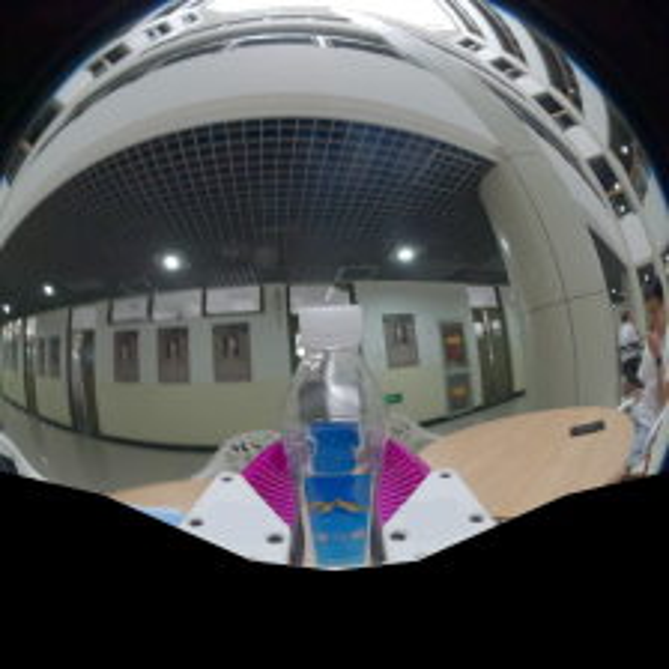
**Question:** What is the depth value of the spot at pixel (180, 327) (metres)? No need to be exact.
**Answer:** About 3.8 m

**Question:** What is the depth value of the spot at pixel (413, 392) (metres)? No need to be exact.
**Answer:** About 4.5 m

**Question:** What is the depth value of the spot at pixel (407, 425) (metres)? No need to be exact.
**Answer:** About 1.7 m

**Question:** What is the depth value of the spot at pixel (548, 276) (metres)? No need to be exact.
**Answer:** About 1.3 m

**Question:** What is the depth value of the spot at pixel (225, 327) (metres)? No need to be exact.
**Answer:** About 4.0 m

**Question:** What is the depth value of the spot at pixel (425, 401) (metres)? No need to be exact.
**Answer:** About 4.6 m

**Question:** Is the spot at pixel (279, 347) at less than 3.3 m from the camera? Yes or no?
**Answer:** No

